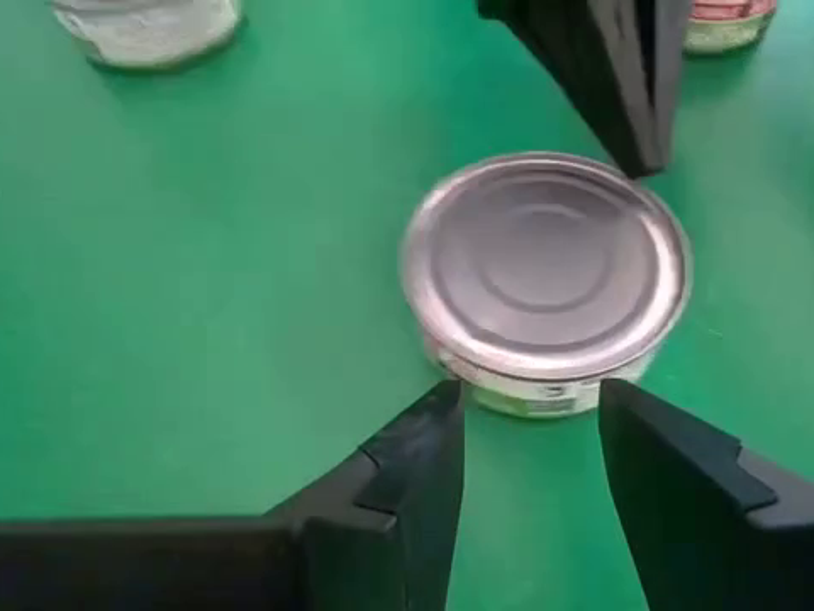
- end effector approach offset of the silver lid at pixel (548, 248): 6.4 cm
